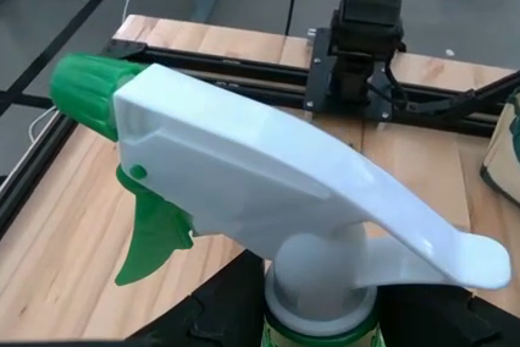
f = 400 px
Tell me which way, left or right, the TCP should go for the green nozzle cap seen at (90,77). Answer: left
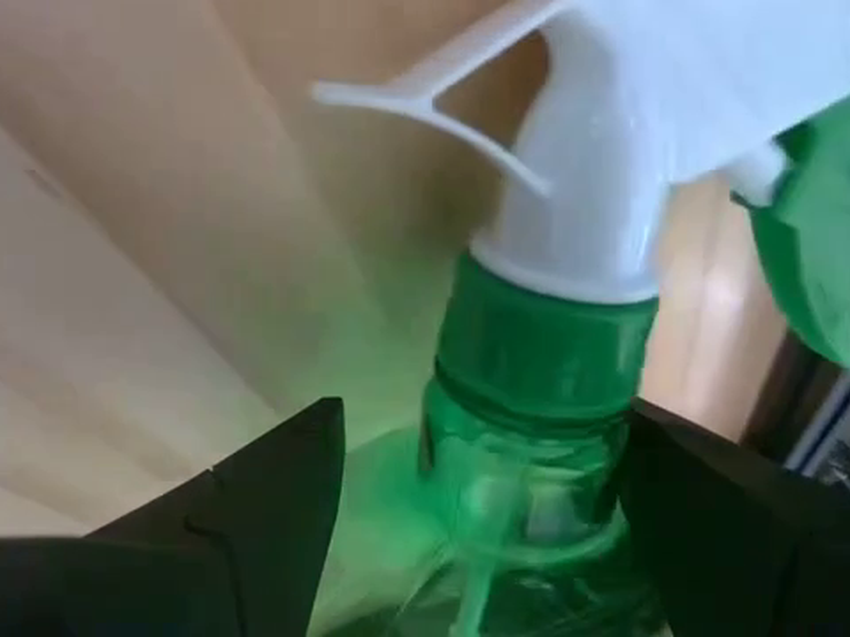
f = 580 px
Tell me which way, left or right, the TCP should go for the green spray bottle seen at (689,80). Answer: right
